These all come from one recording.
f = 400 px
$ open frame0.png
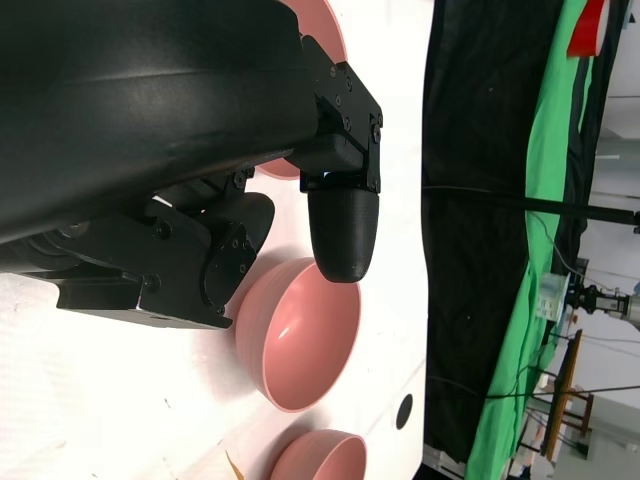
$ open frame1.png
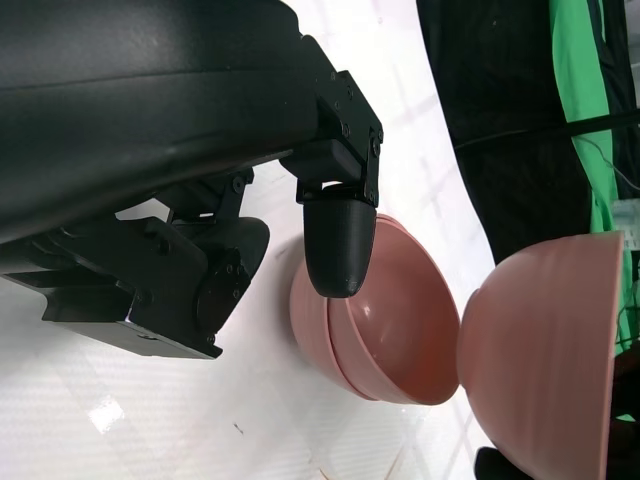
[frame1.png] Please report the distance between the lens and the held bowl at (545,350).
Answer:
Its depth is about 14.9 cm.
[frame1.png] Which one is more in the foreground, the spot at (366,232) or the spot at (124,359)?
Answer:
It looks like the spot at (366,232) is nearer.
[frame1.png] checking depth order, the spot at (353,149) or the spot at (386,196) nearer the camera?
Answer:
The spot at (353,149), by the look of it.
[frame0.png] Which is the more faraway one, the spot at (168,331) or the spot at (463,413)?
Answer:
The spot at (463,413), by depth.
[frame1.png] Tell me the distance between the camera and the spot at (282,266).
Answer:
Approximately 27.8 cm.
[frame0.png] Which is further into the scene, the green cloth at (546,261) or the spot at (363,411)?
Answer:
That's the green cloth at (546,261).
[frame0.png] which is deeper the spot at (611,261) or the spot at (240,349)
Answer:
My answer is the spot at (611,261).
